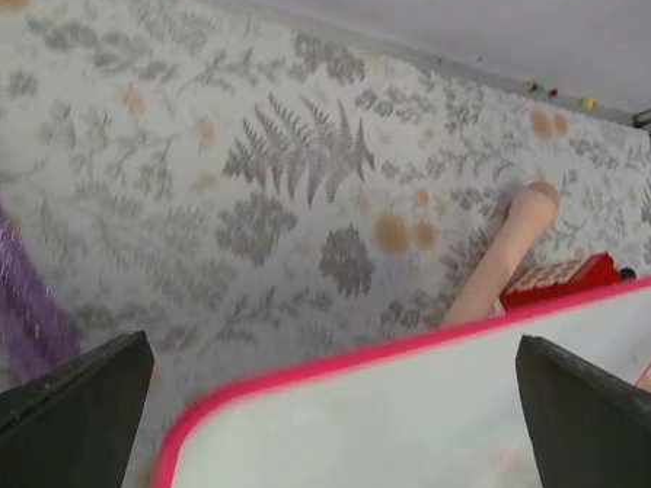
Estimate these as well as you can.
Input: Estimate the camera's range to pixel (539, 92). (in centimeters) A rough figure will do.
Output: 78 centimeters.
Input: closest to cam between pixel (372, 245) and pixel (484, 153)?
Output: Pixel (372, 245).
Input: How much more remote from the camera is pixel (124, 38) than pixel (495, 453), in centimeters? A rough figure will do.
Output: 7 centimeters.
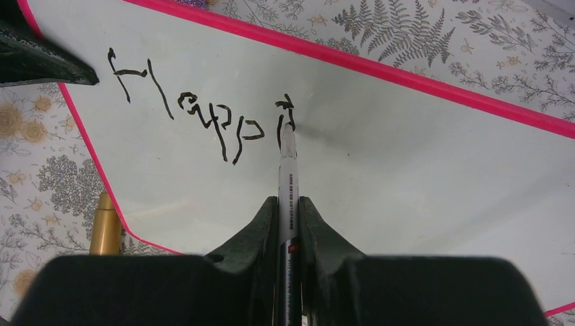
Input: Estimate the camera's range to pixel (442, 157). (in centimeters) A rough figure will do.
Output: 16 centimeters.
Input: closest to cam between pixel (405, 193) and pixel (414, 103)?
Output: Pixel (414, 103).
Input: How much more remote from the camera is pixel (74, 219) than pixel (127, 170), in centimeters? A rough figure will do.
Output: 13 centimeters.
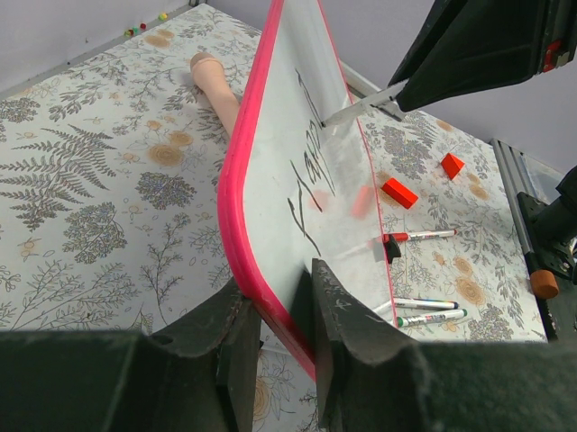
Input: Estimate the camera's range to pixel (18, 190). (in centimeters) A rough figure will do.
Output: 36 centimeters.
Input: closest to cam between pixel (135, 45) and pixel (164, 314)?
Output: Pixel (164, 314).
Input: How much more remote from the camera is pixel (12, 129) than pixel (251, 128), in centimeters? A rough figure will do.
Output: 28 centimeters.
